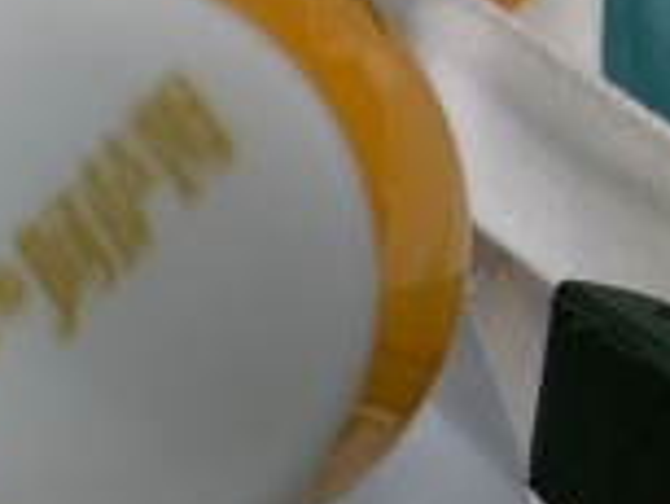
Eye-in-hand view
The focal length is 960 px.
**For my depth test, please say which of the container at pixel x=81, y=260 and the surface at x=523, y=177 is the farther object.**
the surface at x=523, y=177

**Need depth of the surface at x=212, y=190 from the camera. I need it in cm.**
approximately 7.8 cm

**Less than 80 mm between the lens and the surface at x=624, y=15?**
no

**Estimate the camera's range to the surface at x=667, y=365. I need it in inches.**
approximately 3.5 in

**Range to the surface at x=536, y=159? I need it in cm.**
approximately 12.8 cm

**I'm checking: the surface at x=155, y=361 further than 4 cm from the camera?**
yes

